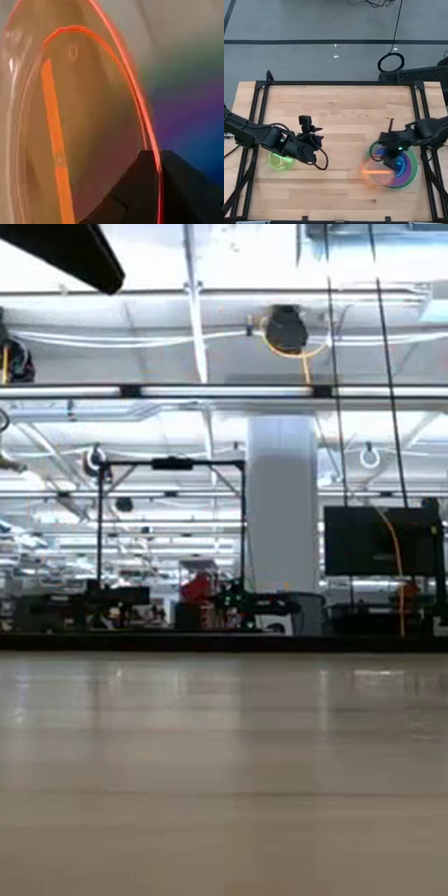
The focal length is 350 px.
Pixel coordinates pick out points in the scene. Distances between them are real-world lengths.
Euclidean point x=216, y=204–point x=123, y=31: 22.3 centimeters
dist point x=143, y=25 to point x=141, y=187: 21.0 centimeters
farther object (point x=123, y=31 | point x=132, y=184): point x=123, y=31
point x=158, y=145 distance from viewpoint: 25.7 centimeters
